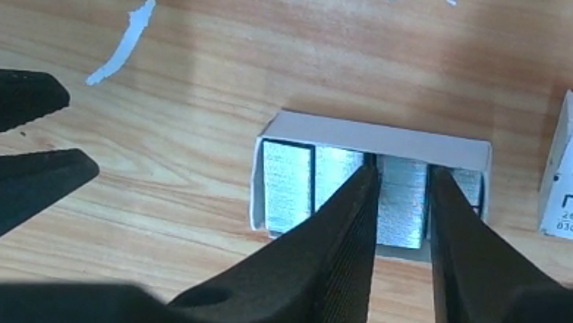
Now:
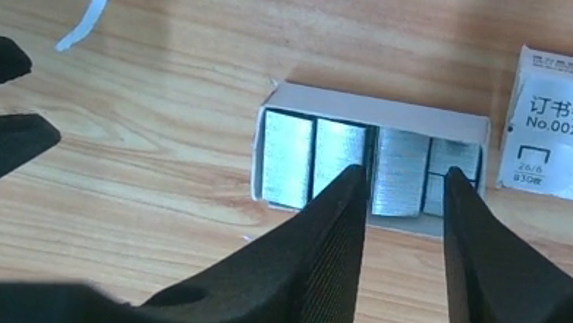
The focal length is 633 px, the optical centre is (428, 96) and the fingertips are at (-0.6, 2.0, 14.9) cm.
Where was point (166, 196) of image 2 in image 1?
[195, 229]
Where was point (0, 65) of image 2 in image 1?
[40, 101]
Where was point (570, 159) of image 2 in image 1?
out of view
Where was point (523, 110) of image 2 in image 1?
[570, 160]
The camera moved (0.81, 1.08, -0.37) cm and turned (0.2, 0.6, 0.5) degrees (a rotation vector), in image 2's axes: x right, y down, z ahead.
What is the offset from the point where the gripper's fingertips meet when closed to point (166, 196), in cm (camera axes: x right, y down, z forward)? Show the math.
Match in image 1: (195, 229)
Lens distortion: small
Without the rotation = (195, 229) rotated by (-0.2, -0.6, -0.5) degrees = (188, 234)
Parallax in y = 234 - 196 = 38 px
Pixels from centre = 234 - 96 = 138 px
Depth = (focal length × move down - pixels from centre × move ahead) / parallax = (633 × 1.08 - 138 × (-0.37)) / 38 = (683.64 - (-51.06)) / 38 = 734.7 / 38 = 19.3 cm
Right of the camera = (x - centre x) × depth / focal length = (166 - 428) × 19.3 / 633 = -8.0 cm
Down from the camera = (y - centre y) × depth / focal length = (196 - 96) × 19.3 / 633 = 3.0 cm
Offset = (right, down, depth) - fingertips = (-8.0, 3.0, 19.3) - (-0.6, 2.0, 14.9) = (-7.4, 1.0, 4.4) cm
Would the fingertips close on that exact spot? no
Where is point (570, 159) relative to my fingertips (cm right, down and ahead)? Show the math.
Match in image 1: out of view, so can't triangulate
Depth by eye ≈ 14.2 cm
Right of the camera = (x - centre x) × depth / focal length = (570 - 428) × 14.2 / 633 = 3.2 cm
Down from the camera = (y - centre y) × depth / focal length = (159 - 96) × 14.2 / 633 = 1.4 cm
Offset = (right, down, depth) - fingertips = (3.2, 1.4, 14.2) - (-0.6, 2.0, 14.9) = (3.8, -0.6, -0.7) cm
Would the fingertips close on that exact spot? maybe
